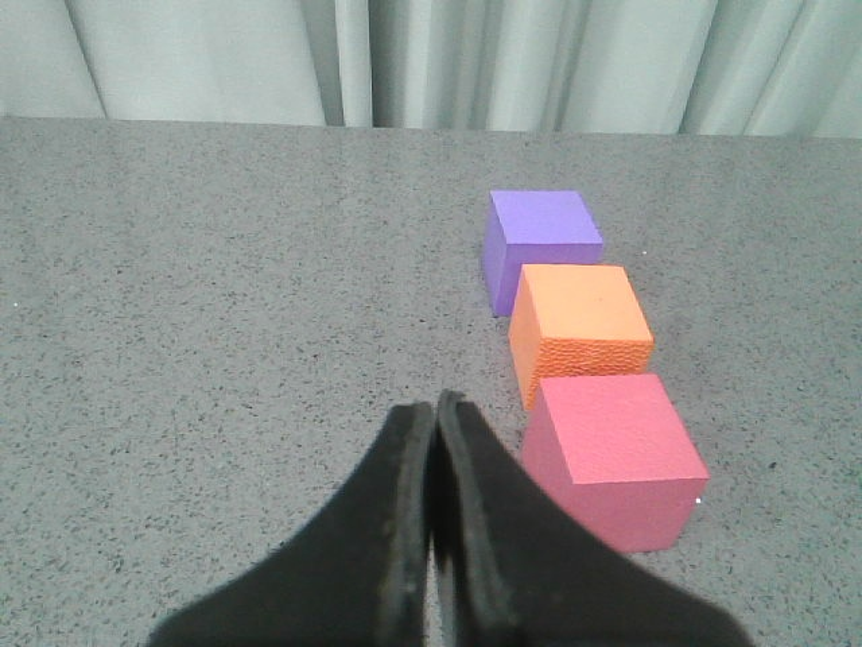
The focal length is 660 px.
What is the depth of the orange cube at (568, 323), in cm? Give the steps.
Physical size ≈ 7.7 cm
Edge pixels: (511, 342), (638, 300)
Size in the image = √((638 − 511)² + (342 − 300)²) = 134 px
Depth = focal length × physical size / size in the image = 660 × 7.7 / 134 = 37.9 cm
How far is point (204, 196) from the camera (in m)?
0.524
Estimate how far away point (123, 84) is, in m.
0.597
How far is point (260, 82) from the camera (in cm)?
60.1
